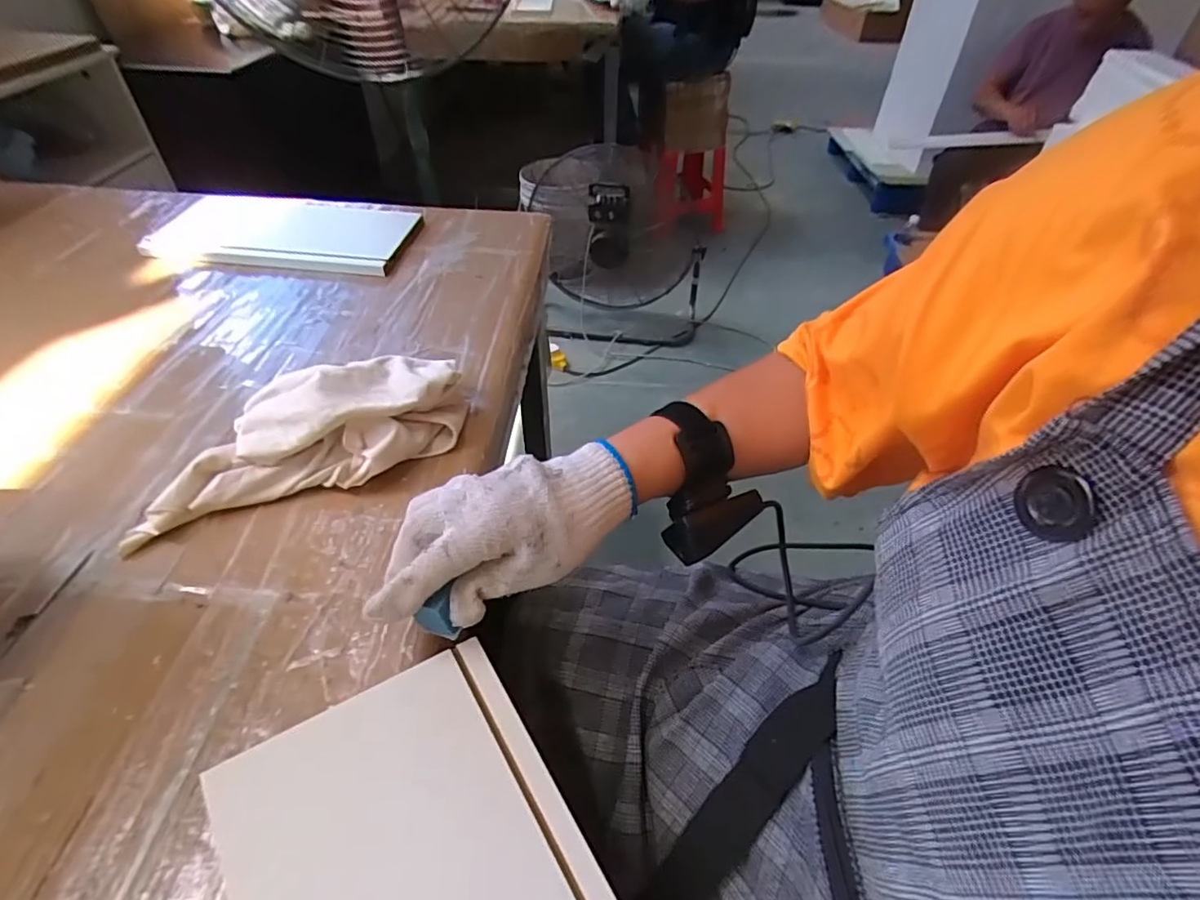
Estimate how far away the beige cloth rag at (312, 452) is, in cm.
42.6
